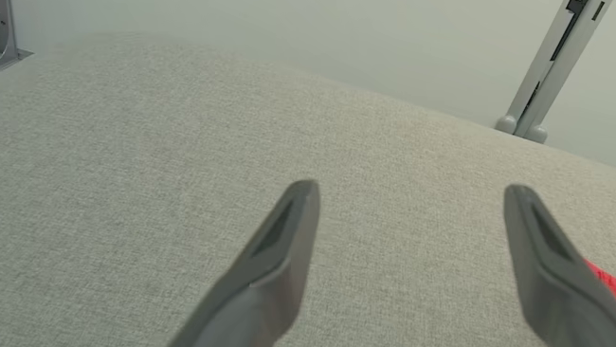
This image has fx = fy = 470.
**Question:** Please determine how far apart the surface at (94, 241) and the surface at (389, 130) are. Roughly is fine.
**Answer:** roughly 27 cm

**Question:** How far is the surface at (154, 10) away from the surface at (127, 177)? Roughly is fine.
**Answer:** roughly 67 cm

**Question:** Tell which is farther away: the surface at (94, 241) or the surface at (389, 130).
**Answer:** the surface at (389, 130)

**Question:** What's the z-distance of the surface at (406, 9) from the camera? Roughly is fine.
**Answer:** roughly 81 cm

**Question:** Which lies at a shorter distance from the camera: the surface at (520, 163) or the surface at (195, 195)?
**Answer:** the surface at (195, 195)

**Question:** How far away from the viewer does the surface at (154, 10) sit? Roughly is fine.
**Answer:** roughly 91 cm

